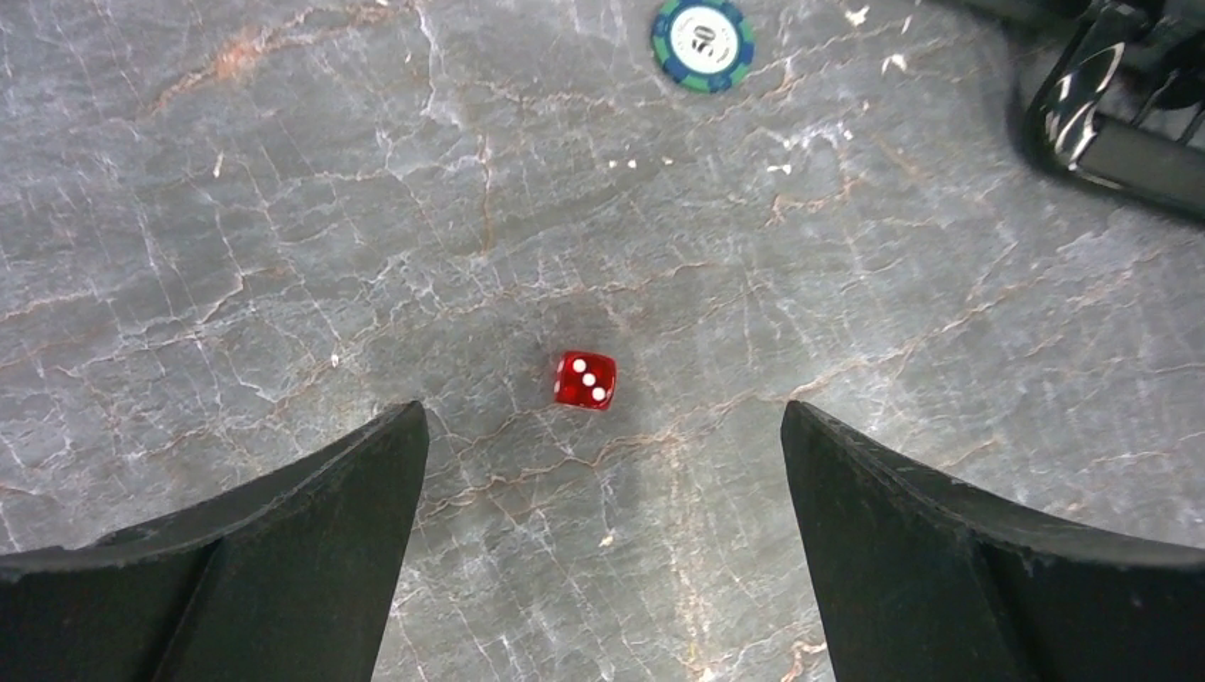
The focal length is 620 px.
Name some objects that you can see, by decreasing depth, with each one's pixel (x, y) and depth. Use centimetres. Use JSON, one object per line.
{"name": "green poker chip", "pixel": [705, 46], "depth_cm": 23.1}
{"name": "red die", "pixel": [584, 380], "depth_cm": 19.3}

